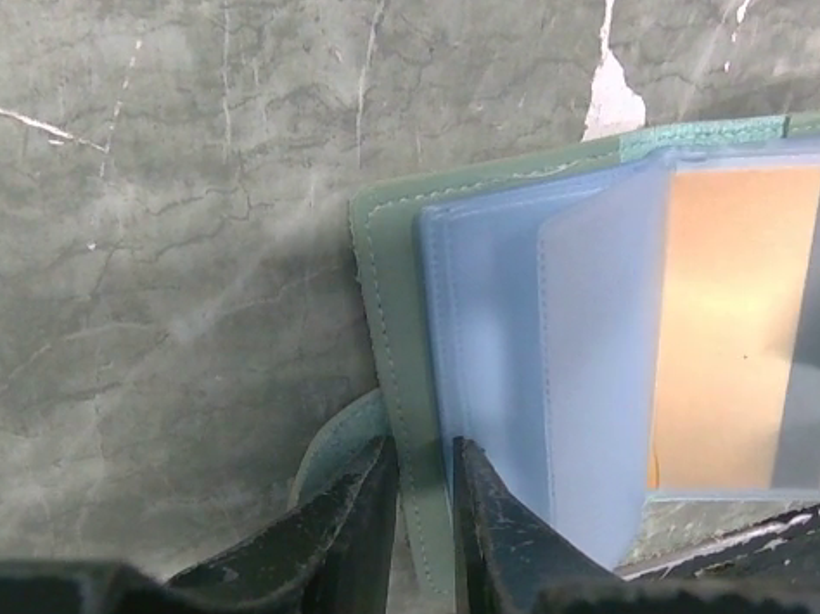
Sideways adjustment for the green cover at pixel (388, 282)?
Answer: I'd say 1.4 cm to the left.
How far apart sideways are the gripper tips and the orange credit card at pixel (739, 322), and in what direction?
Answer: 6.8 cm to the right, approximately.
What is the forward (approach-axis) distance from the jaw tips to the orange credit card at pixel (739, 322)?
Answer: About 3.3 cm along the axis.
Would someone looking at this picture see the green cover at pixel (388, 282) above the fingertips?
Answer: Yes.
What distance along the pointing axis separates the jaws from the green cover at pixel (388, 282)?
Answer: The green cover at pixel (388, 282) is 1.8 cm ahead.
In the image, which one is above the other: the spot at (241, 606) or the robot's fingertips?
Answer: The robot's fingertips appear above the spot at (241, 606) in the image.
